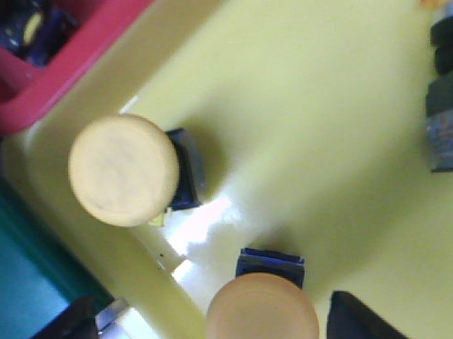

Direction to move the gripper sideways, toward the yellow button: left.
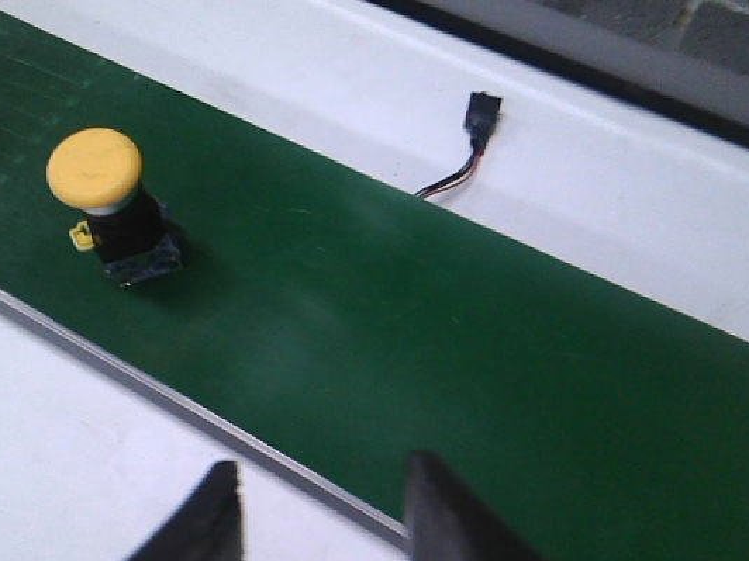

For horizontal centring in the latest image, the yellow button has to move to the right.
